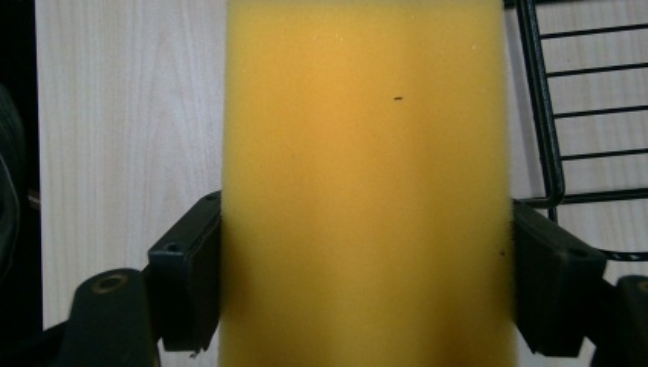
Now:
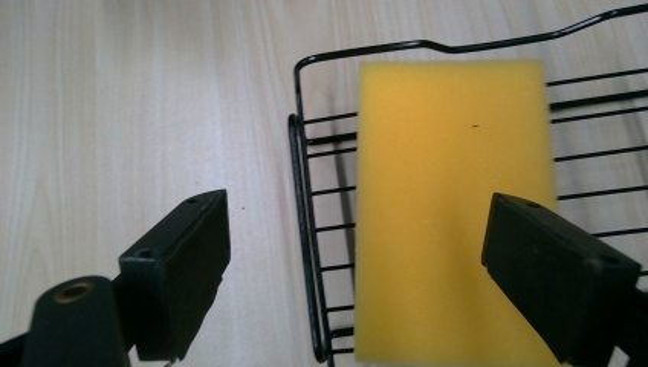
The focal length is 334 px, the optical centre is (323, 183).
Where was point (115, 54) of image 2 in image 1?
out of view
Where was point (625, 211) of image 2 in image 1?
out of view
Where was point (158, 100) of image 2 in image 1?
out of view
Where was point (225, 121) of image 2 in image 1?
out of view
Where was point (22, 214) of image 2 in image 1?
[142, 74]
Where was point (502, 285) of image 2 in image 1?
on the gripper
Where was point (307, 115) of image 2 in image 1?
out of view
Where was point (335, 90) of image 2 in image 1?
out of view
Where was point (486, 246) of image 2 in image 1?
on the gripper
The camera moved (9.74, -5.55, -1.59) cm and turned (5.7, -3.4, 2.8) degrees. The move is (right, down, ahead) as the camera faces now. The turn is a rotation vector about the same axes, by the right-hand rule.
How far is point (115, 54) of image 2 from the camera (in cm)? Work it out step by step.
Match in image 1: out of view, so can't triangulate
Estimated depth ≈ 21.9 cm
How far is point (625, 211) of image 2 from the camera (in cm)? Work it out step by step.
Match in image 1: out of view, so can't triangulate
Estimated depth ≈ 17.3 cm
